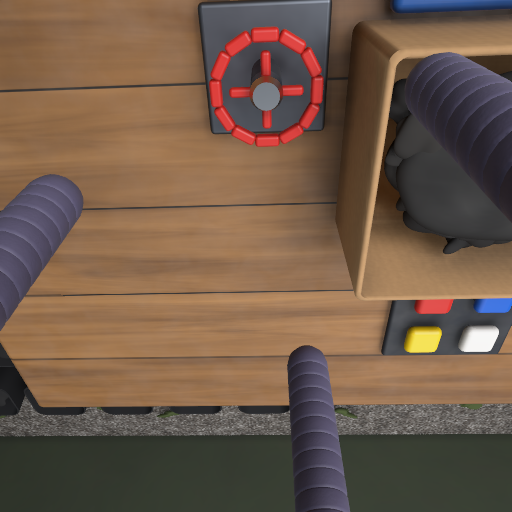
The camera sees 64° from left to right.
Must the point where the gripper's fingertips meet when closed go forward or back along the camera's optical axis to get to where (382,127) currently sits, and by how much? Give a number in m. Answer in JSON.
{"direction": "forward", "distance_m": 0.149}

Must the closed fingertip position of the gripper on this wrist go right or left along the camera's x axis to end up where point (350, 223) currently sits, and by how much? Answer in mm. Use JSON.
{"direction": "right", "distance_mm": 91}

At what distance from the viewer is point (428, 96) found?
0.298 feet

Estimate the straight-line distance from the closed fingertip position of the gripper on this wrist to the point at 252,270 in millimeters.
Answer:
410

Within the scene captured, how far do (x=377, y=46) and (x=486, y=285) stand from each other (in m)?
0.246

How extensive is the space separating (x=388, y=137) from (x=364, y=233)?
5.63 inches

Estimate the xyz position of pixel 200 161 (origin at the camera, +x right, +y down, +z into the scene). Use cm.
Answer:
(-6.2, -10.6, 45.6)

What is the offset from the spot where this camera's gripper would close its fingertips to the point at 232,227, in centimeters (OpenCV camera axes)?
(-3.2, -2.6, 36.8)

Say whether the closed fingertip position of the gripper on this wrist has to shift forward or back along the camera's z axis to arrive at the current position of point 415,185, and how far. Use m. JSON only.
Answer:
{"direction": "forward", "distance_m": 0.219}

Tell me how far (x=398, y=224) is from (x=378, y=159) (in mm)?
201

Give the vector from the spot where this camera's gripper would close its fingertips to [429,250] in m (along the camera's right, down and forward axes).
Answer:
(0.187, 0.004, 0.301)

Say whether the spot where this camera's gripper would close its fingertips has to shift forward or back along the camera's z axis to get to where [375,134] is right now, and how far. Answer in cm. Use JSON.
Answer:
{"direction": "forward", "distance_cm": 15.9}

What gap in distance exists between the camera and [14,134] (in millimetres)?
441

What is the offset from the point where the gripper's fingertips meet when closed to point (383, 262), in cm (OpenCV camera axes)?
(13.2, 1.6, 28.8)

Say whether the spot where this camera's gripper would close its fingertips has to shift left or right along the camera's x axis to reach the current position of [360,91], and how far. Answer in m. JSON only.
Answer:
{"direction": "right", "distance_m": 0.087}

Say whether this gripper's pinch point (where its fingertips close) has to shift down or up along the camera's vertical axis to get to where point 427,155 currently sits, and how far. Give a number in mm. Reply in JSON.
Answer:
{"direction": "up", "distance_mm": 75}

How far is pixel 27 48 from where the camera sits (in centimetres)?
39.0

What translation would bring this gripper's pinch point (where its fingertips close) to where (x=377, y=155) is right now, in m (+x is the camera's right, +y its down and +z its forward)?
(0.088, -0.065, 0.161)

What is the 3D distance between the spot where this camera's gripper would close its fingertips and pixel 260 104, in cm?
22.1

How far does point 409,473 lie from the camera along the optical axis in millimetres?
2057
